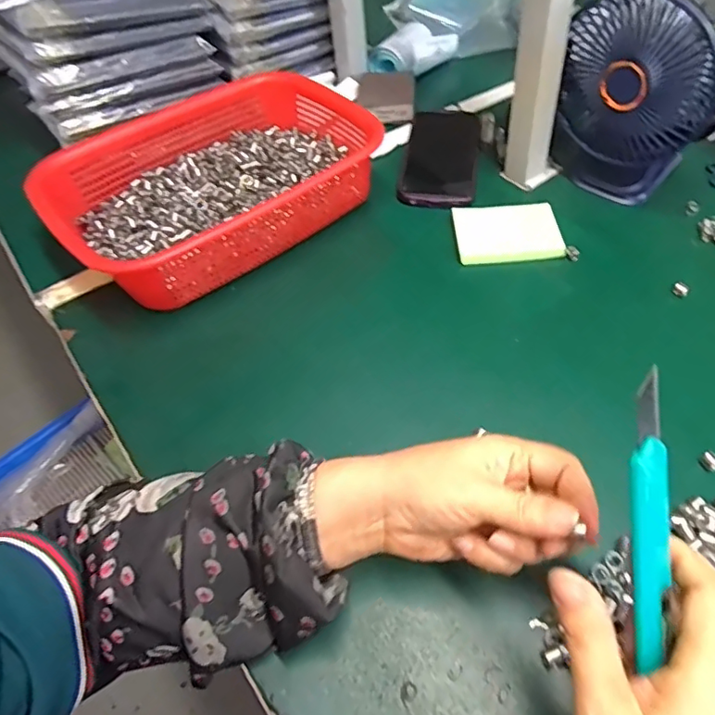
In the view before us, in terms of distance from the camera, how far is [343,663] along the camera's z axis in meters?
0.313

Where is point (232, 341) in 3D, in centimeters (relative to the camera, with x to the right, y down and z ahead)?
(-10.4, -1.6, 48.5)

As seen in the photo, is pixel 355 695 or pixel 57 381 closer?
pixel 355 695

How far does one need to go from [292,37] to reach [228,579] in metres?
0.615

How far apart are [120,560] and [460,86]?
73.6 cm

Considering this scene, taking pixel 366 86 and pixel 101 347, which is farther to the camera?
pixel 366 86

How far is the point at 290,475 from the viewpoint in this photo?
11.88 inches

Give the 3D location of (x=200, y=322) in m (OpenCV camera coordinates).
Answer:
(-0.131, -0.032, 0.486)

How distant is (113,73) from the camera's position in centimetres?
59.1

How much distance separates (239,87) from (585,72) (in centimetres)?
35.6

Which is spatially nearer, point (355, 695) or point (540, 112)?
point (355, 695)

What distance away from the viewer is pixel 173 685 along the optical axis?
102.9cm

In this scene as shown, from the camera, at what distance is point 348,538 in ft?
0.973

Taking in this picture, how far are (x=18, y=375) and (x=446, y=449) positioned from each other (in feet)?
6.680

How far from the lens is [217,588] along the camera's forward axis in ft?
0.979

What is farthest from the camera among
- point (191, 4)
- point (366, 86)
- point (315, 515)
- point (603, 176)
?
point (366, 86)

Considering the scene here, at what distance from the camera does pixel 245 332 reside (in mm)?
489

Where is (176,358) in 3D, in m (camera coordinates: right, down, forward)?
(-0.144, -0.001, 0.468)

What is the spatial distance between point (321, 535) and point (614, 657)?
0.479 feet

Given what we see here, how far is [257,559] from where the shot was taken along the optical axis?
0.938 ft

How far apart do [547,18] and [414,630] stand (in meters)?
0.458

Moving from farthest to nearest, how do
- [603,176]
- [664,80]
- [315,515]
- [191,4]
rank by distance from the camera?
[191,4], [603,176], [664,80], [315,515]

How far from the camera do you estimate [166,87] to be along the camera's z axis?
628mm
